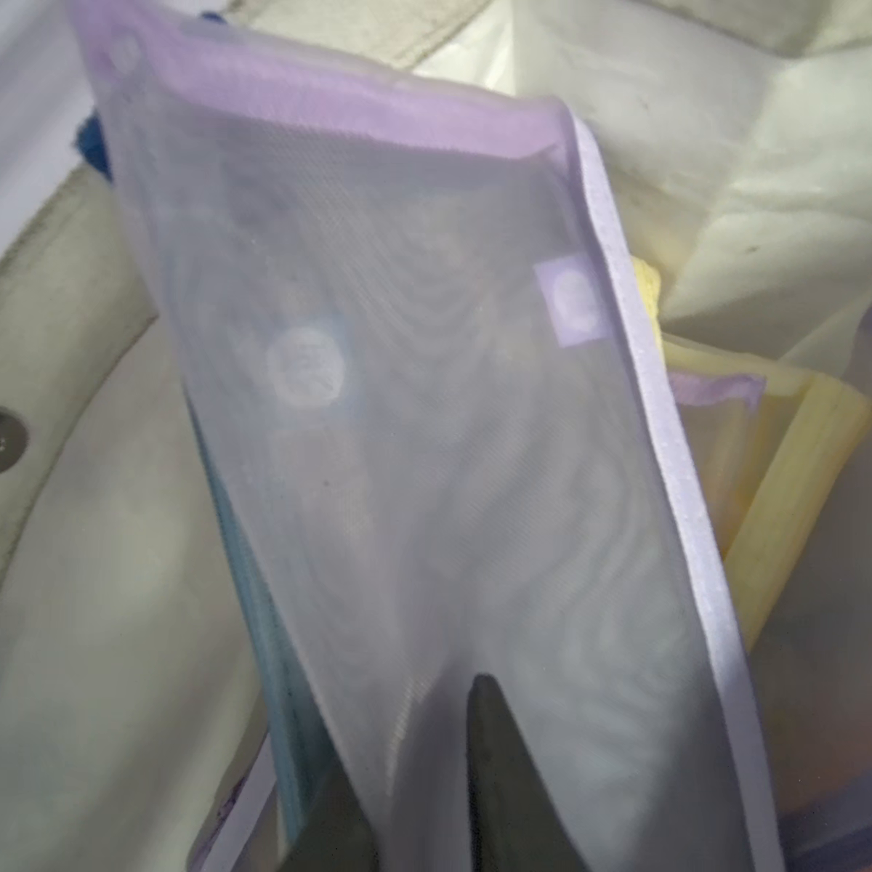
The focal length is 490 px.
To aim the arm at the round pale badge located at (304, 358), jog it 0.9 inches left and 2.2 inches up.
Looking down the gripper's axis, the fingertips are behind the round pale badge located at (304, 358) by 1.3 inches.
